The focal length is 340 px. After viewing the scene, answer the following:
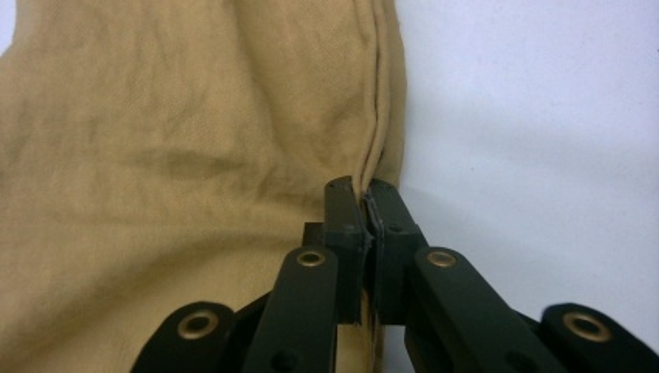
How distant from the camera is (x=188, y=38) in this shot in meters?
0.137

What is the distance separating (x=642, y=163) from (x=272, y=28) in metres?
0.147

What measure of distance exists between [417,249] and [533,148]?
0.264 ft

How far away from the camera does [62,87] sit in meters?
0.138

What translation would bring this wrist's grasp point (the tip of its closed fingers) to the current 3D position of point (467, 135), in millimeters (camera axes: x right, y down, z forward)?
(43, -25, 15)

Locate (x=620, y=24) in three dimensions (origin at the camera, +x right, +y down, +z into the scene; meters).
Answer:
(0.122, -0.068, 0.141)

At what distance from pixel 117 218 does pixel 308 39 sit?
0.091 m

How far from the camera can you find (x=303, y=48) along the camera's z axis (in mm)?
125

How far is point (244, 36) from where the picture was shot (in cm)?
13.6

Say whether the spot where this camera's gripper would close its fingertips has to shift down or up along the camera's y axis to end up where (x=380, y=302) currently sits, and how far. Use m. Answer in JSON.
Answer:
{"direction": "down", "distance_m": 0.020}

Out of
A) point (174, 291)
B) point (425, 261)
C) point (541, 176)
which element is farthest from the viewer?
point (541, 176)

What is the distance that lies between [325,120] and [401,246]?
0.182 feet

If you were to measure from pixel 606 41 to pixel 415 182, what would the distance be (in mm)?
103

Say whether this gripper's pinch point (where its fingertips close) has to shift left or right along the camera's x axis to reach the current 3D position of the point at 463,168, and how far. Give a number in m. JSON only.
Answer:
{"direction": "right", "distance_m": 0.041}

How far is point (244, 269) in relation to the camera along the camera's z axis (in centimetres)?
10.0

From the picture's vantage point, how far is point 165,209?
11.0 cm

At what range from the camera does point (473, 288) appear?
61mm

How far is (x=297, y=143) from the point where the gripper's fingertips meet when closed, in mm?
29

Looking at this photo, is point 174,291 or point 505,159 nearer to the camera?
point 174,291

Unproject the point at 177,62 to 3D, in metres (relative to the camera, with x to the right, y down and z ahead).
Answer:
(-0.060, -0.049, 0.133)

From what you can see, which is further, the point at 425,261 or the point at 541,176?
the point at 541,176

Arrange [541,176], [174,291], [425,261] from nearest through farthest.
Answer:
1. [425,261]
2. [174,291]
3. [541,176]

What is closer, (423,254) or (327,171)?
(423,254)

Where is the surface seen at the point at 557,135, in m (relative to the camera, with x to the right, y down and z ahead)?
(0.086, -0.019, 0.126)

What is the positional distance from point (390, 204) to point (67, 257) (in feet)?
0.328

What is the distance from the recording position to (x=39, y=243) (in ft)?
0.357

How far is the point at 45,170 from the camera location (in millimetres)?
123
